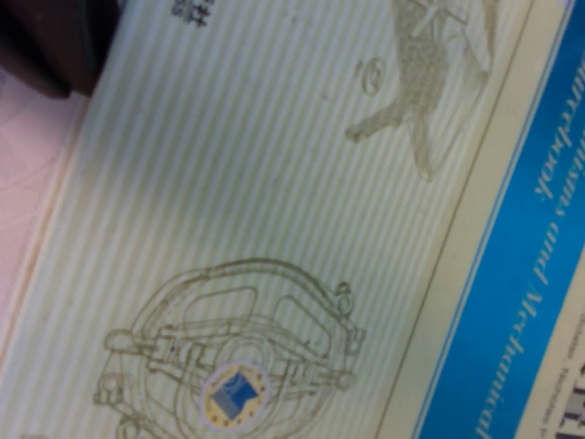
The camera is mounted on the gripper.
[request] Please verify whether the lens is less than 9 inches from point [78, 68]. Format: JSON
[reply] {"estimate": true}
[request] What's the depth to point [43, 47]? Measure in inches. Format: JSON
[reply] {"estimate_in": 3.6}
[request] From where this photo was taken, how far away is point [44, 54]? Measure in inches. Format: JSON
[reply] {"estimate_in": 3.7}
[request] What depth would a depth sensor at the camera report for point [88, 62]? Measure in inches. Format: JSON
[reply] {"estimate_in": 3.9}
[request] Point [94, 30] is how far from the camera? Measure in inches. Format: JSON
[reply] {"estimate_in": 4.0}
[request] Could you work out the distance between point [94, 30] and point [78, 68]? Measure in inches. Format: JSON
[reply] {"estimate_in": 0.3}
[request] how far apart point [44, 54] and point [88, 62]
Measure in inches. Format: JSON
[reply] {"estimate_in": 0.3}
